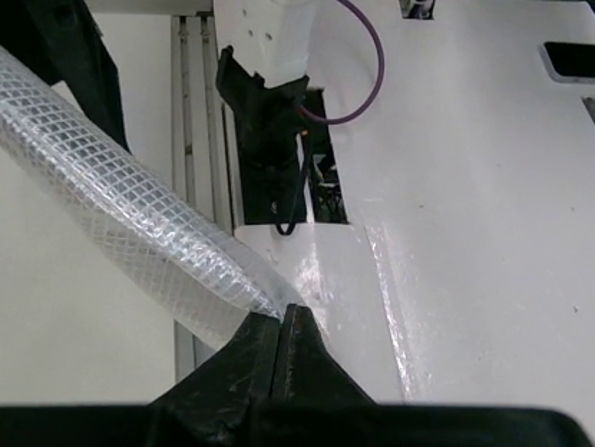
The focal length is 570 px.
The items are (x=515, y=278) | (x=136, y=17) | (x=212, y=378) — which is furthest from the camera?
(x=136, y=17)

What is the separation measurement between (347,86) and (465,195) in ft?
0.700

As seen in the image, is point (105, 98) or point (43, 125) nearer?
point (43, 125)

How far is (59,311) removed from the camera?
547mm

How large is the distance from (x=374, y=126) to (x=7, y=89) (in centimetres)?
61.5

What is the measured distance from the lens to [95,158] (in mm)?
136

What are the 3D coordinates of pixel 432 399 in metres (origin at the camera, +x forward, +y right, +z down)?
(0.542, 0.132, 0.173)

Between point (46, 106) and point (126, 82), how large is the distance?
2.011ft

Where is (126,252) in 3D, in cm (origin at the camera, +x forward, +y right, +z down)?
(13.5, -4.1, 0.7)

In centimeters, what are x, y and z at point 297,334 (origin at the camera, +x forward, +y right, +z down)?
(11.6, 0.0, 2.3)

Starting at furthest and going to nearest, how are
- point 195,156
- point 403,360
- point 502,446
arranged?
point 195,156 > point 403,360 > point 502,446

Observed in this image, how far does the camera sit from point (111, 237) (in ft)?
0.440

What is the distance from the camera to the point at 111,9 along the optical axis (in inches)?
32.66

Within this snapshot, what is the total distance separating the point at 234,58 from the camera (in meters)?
0.548

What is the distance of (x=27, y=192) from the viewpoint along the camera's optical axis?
2.019 feet

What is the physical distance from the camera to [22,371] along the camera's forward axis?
20.17 inches

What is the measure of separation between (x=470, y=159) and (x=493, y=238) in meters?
0.116

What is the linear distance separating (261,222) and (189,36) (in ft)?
1.072

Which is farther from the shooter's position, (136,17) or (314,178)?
(136,17)

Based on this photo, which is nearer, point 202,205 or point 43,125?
point 43,125

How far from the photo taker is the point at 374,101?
29.60 inches

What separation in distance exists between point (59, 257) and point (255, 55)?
28.5 cm

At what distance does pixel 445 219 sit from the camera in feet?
2.168
